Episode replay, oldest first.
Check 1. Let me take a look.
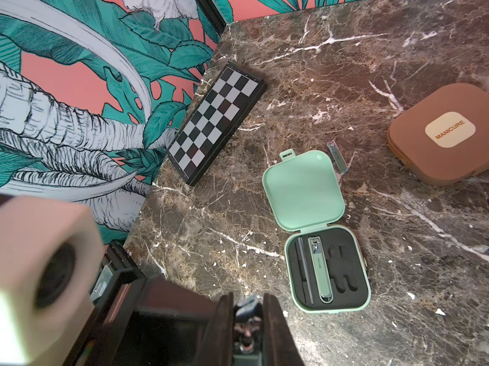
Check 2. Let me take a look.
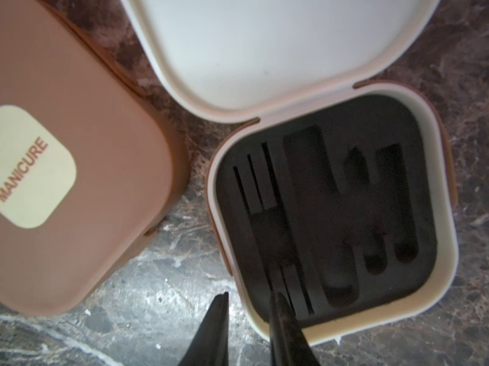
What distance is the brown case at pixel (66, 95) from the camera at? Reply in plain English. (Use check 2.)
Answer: It's roughly 8.0 cm from the lens.
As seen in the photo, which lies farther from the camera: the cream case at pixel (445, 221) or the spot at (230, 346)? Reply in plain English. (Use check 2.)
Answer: The spot at (230, 346) is further.
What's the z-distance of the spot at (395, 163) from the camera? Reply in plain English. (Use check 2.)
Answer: About 9.9 cm.
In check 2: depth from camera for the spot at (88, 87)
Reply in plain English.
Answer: It's about 7.9 cm away.
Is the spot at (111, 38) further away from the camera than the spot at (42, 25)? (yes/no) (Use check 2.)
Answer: Yes
